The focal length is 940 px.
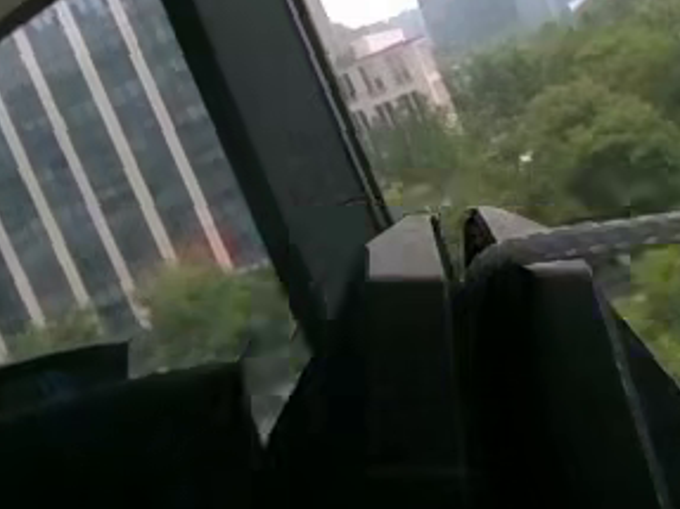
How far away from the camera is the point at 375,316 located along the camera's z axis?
0.238ft

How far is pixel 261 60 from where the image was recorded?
915mm

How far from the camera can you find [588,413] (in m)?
0.066

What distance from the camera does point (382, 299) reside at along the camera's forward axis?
0.243 feet

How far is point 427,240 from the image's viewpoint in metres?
0.085

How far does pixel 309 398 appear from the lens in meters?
0.070

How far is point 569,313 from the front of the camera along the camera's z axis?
71mm
